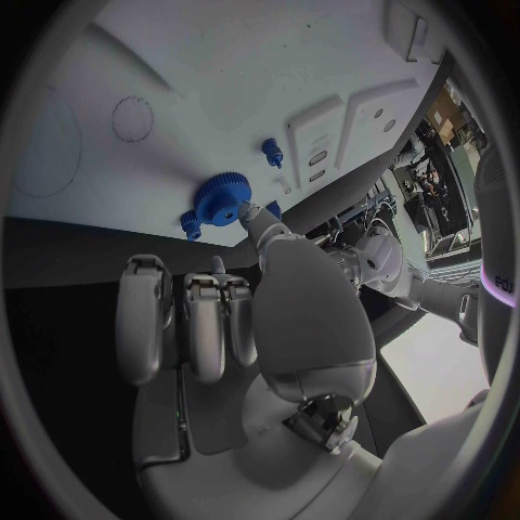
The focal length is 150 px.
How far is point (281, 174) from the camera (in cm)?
15.9
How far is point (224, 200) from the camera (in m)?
0.131
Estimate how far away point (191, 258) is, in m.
0.266
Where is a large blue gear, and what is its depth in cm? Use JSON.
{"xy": [217, 203], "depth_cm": 13.0}
